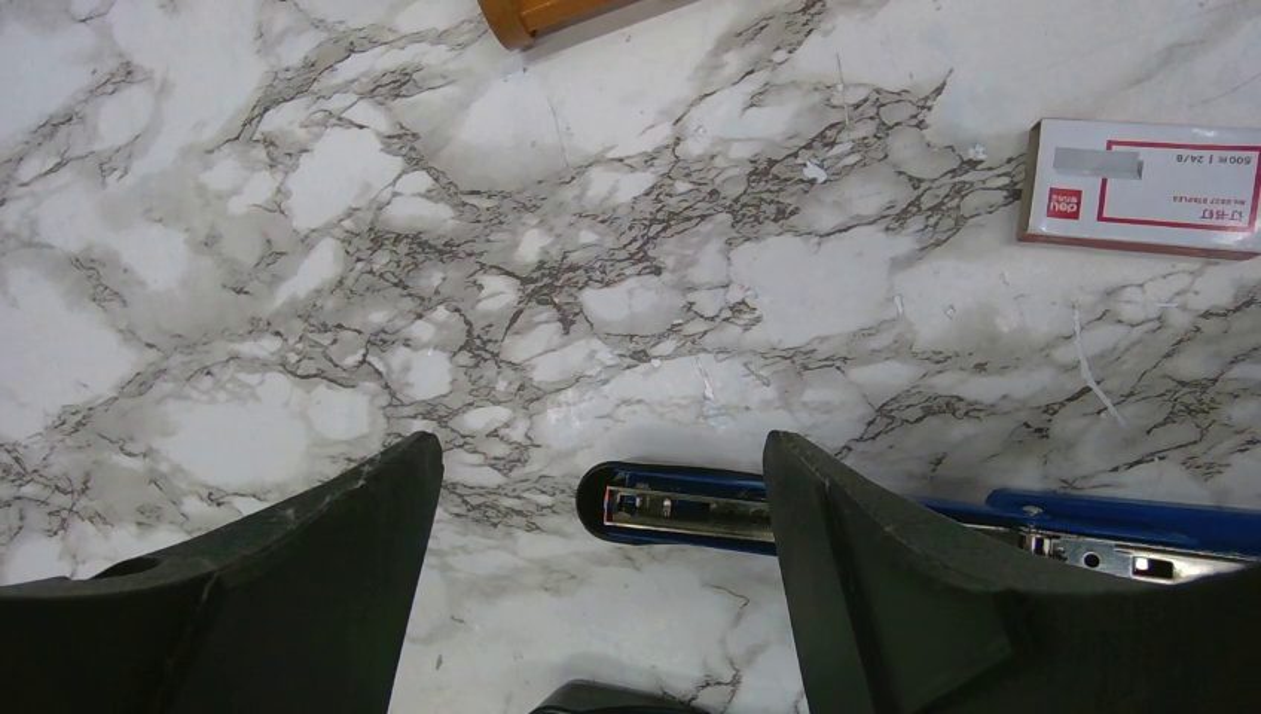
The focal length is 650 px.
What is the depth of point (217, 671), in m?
0.067
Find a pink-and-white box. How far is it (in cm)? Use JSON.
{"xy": [1136, 186], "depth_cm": 20.4}
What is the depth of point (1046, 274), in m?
0.218
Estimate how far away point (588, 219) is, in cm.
25.5
